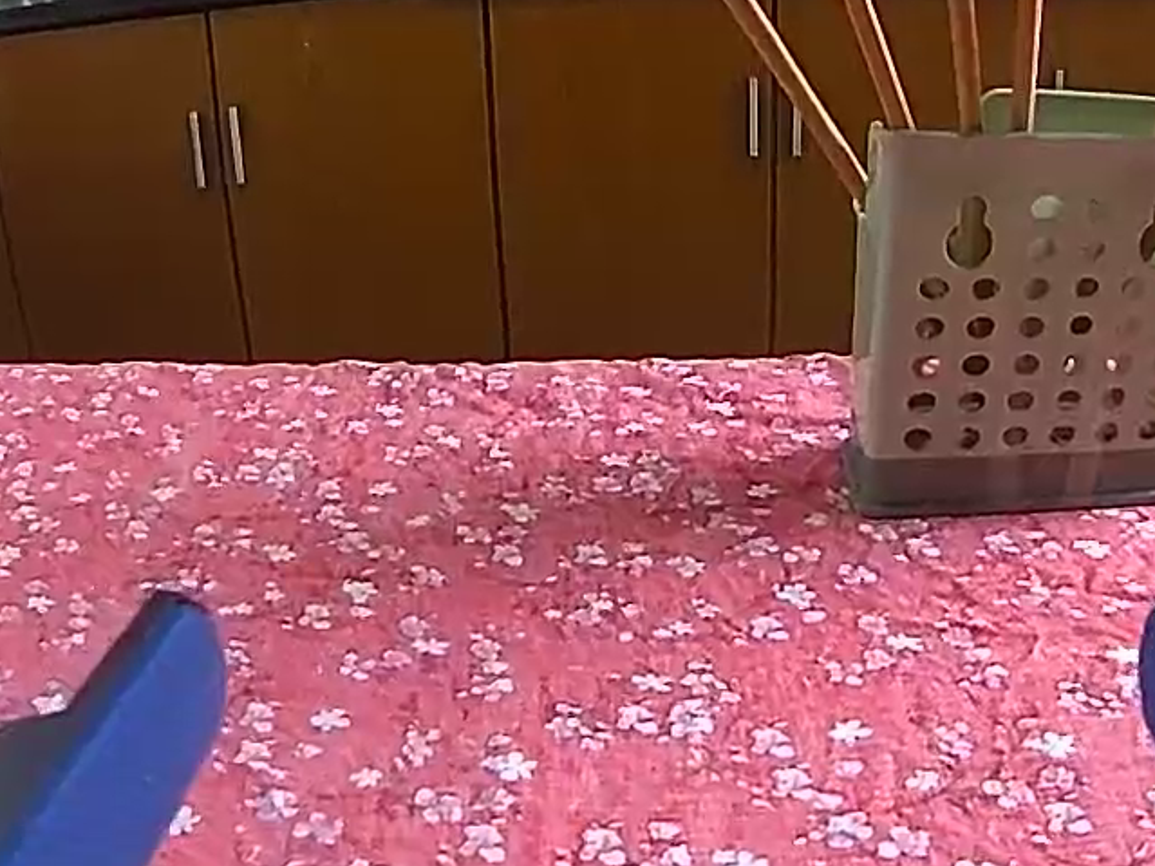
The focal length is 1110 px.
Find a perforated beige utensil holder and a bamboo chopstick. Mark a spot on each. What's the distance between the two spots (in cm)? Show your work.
Perforated beige utensil holder: at (1036, 295), depth ≈ 36.1 cm
Bamboo chopstick: at (886, 91), depth ≈ 33.1 cm
Difference across the image ≈ 8.4 cm
Depth difference = 36.1 − 33.1 = 3.0 cm
Distance = √(difference across the image² + depth difference²) = √(8.4² + 3.0²) = 8.9 cm
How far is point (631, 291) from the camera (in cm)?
154.5
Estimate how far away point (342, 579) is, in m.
0.35
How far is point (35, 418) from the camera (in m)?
0.45
